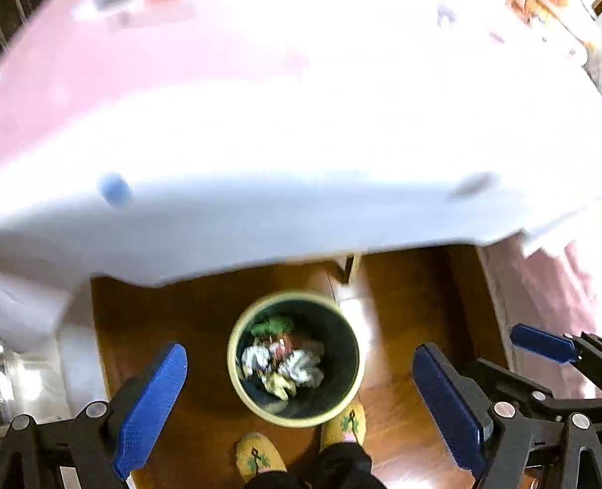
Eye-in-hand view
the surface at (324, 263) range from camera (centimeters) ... 80
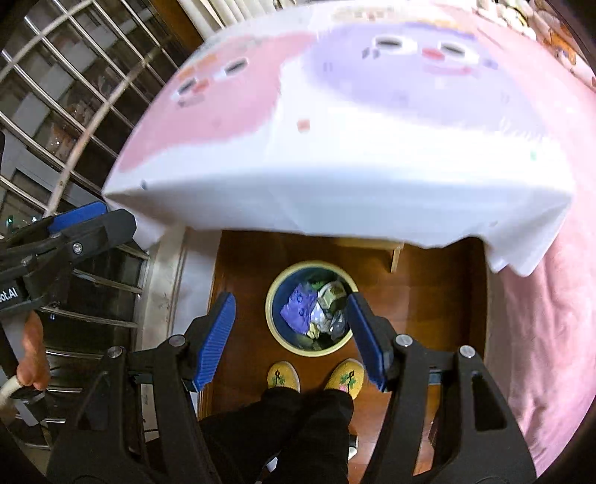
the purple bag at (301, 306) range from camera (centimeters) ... 64
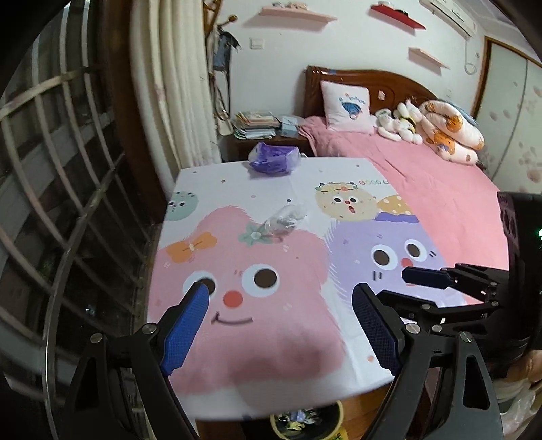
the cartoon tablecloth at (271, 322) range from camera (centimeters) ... 35
